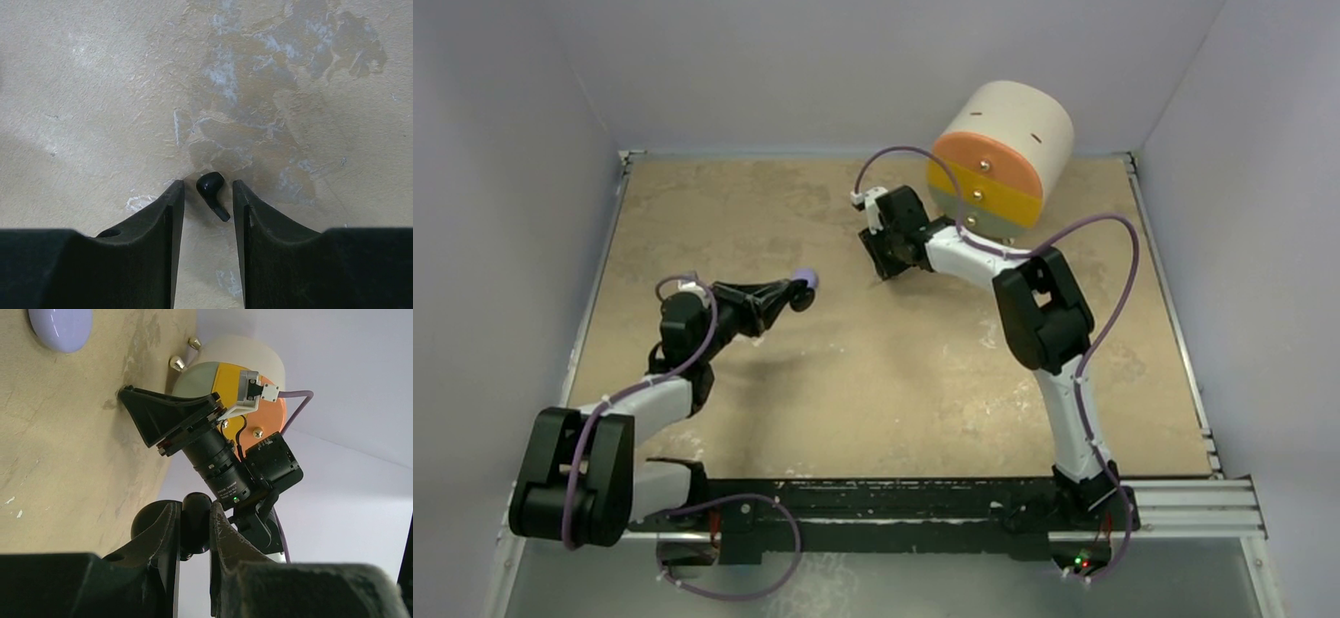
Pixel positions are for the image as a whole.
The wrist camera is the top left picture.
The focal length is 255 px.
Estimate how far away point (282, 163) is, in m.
0.151
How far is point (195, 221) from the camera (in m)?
0.159
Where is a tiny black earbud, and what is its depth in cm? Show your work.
Pixel: (211, 192)
Edges: (208, 172), (215, 213)
Size in the image = √((215 - 208)² + (213 - 172)²) = 42 px
Physical size ≈ 2.6 cm
Depth = focal length × physical size / size in the image = 255 × 2.6 / 42 = 15.8 cm
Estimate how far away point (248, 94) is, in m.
0.142
